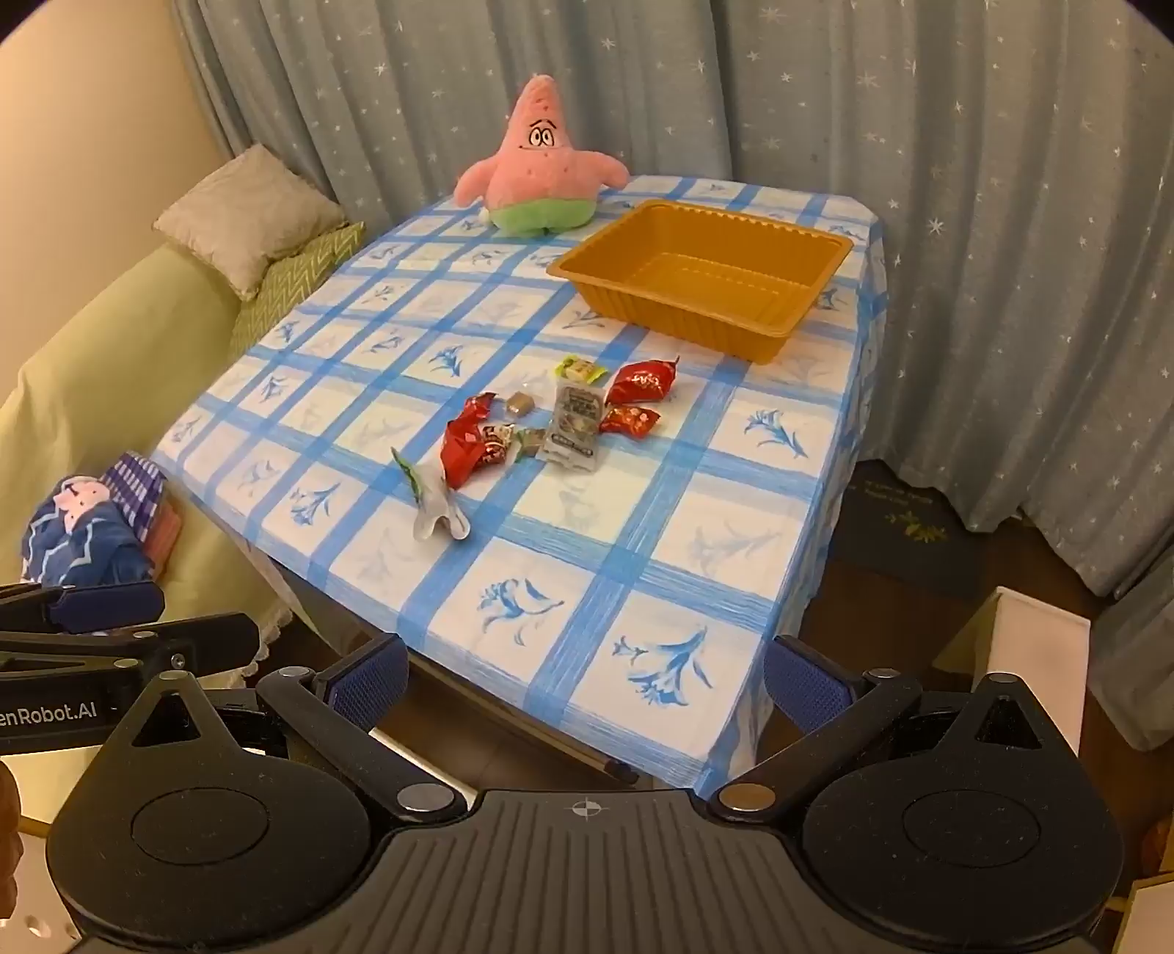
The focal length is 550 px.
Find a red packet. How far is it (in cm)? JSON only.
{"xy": [642, 382], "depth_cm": 46.2}
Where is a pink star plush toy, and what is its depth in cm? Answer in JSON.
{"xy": [540, 183], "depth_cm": 66.5}
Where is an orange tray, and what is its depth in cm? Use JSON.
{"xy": [719, 279], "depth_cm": 59.5}
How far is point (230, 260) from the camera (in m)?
1.141
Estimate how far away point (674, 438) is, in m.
0.449
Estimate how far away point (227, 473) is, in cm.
53.8
